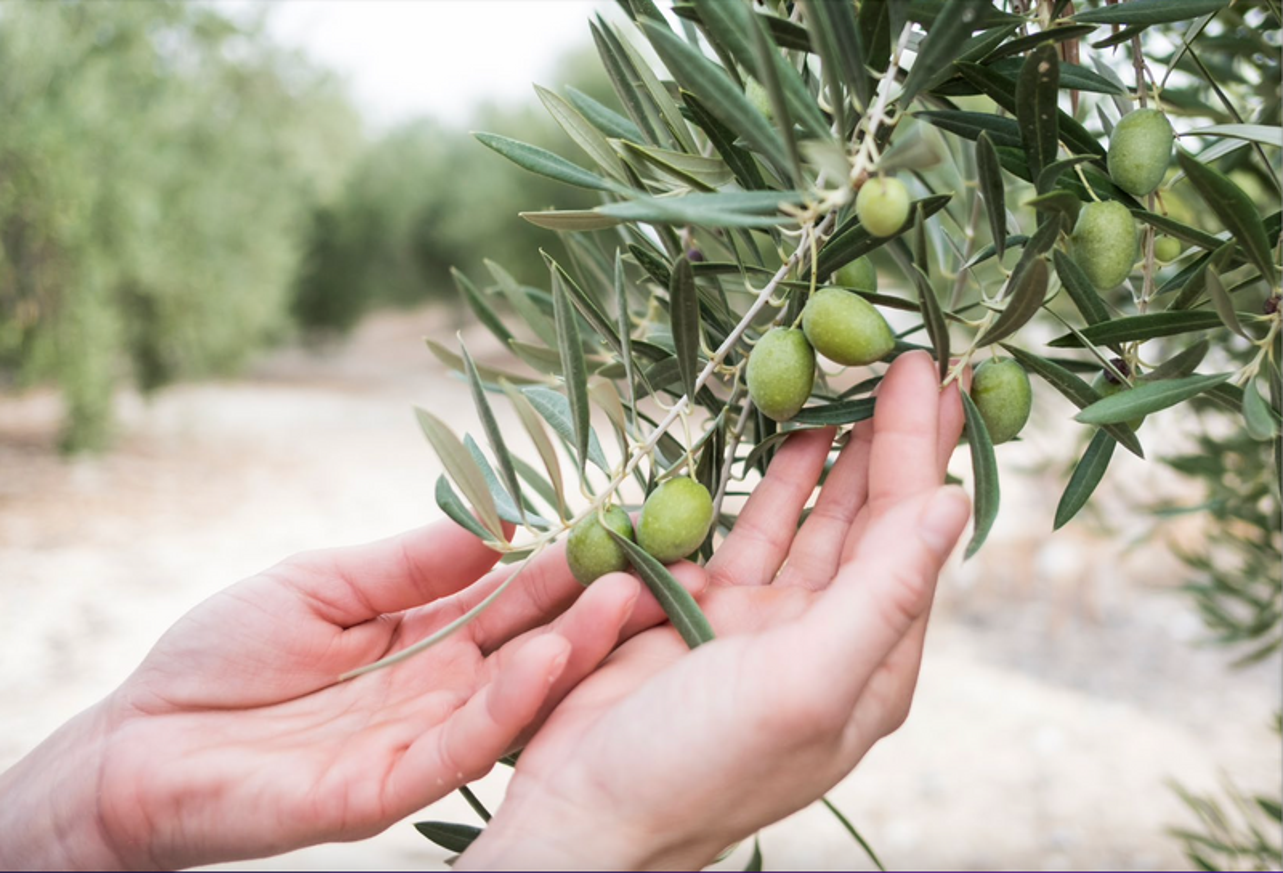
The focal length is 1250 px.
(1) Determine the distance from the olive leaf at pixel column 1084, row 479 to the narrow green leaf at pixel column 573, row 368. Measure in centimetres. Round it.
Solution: Going straight from the olive leaf at pixel column 1084, row 479 to the narrow green leaf at pixel column 573, row 368 covers 15 cm.
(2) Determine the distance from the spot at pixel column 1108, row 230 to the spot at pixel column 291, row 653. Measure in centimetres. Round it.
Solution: Going straight from the spot at pixel column 1108, row 230 to the spot at pixel column 291, row 653 covers 31 cm.
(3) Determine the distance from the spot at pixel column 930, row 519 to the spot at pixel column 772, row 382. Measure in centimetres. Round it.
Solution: Going straight from the spot at pixel column 930, row 519 to the spot at pixel column 772, row 382 covers 6 cm.
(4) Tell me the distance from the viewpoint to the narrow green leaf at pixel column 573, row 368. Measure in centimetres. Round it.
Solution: Looking through the camera, the narrow green leaf at pixel column 573, row 368 is about 34 cm away.
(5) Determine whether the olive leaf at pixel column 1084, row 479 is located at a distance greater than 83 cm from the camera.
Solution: Nope.
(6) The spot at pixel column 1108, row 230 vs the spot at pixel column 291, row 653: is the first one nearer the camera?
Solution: Yep.
